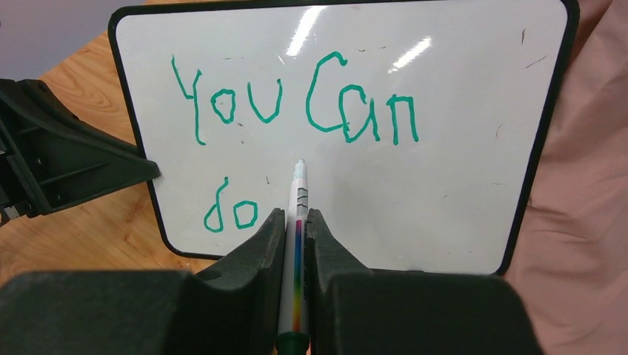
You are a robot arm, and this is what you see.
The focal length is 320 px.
closer one? the white marker at pixel <298, 229> / the whiteboard at pixel <444, 170>
Answer: the white marker
is the surface at <578, 177> further away than 15 cm from cam
Answer: yes
Estimate the camera's range to the surface at <204, 208>. Use cm.
Answer: 27.6 cm
Which is nearer in depth, the surface at <526, 116> or the surface at <422, 195>?
Answer: the surface at <526, 116>
Find the distance between the surface at <381, 225> and the camera. Use cm.
Answer: 25.2 cm
From the camera, how far is the surface at <89, 177>? Use cm.
Answer: 25.2 cm
What's the depth of the surface at <384, 119> in this frame? Use cm.
Answer: 21.8 cm
